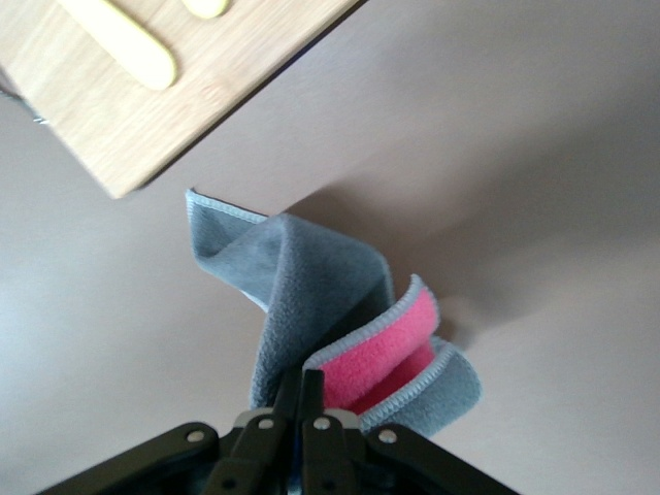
Q1. Given pixel 245,427 and pixel 388,321, return the one farther from the camera.
A1. pixel 388,321

Q2. Given pixel 425,337 and pixel 159,268, return the one farther from the camera.
A2. pixel 159,268

Q3. Given pixel 261,479 and pixel 109,311, return the one farther from the camera.
A3. pixel 109,311

Q4. distance from camera to pixel 187,17?
A4. 193 millimetres

Q5. Find the real distance, not the image one, between pixel 425,337 and pixel 187,17.
A5. 190 millimetres

